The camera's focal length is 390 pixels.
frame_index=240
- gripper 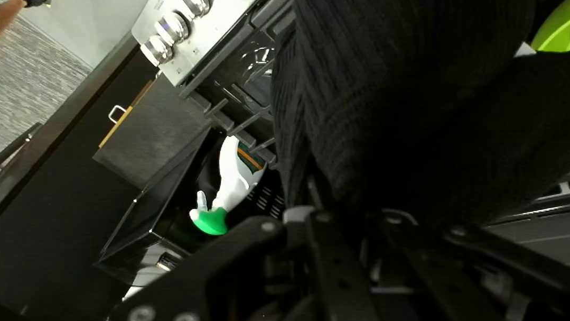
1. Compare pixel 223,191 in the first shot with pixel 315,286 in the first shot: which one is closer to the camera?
pixel 315,286 in the first shot
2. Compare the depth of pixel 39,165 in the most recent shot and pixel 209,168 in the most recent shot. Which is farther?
pixel 39,165 in the most recent shot
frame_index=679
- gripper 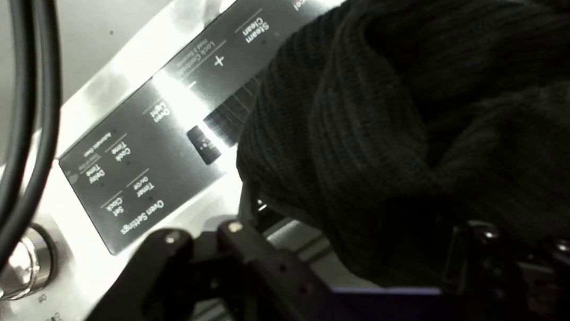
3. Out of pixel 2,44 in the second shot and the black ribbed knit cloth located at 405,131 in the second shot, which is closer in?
the black ribbed knit cloth located at 405,131 in the second shot
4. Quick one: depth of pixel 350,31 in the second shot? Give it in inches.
5.1 inches
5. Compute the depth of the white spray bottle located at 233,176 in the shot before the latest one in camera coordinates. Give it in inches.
31.4 inches
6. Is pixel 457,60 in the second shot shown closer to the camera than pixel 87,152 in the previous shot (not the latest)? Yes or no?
yes
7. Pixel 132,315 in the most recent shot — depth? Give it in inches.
3.2 inches
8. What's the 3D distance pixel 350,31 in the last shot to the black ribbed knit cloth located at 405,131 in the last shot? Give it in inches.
1.5 inches
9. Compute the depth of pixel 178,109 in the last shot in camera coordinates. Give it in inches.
9.4 inches
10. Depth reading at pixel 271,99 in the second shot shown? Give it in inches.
5.9 inches
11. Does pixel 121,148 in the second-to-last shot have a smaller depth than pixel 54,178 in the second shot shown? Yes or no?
no
